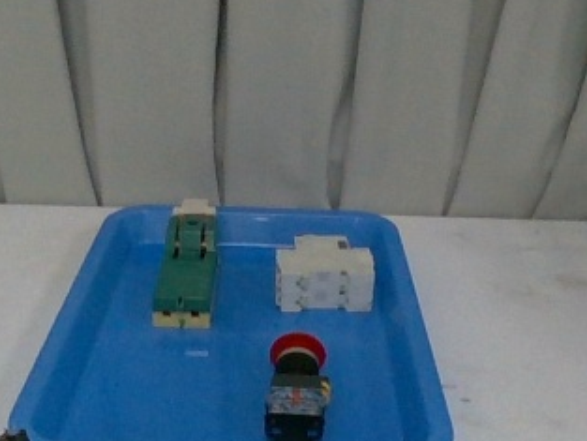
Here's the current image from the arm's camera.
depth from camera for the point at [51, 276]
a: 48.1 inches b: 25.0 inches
b
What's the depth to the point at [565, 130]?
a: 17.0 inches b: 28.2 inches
b
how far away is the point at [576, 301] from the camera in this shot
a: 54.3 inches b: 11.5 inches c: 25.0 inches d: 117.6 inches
c
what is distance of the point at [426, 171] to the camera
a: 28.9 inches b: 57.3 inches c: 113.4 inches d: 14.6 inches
a
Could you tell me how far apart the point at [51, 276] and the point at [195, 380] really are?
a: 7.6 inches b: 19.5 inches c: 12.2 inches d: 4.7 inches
a
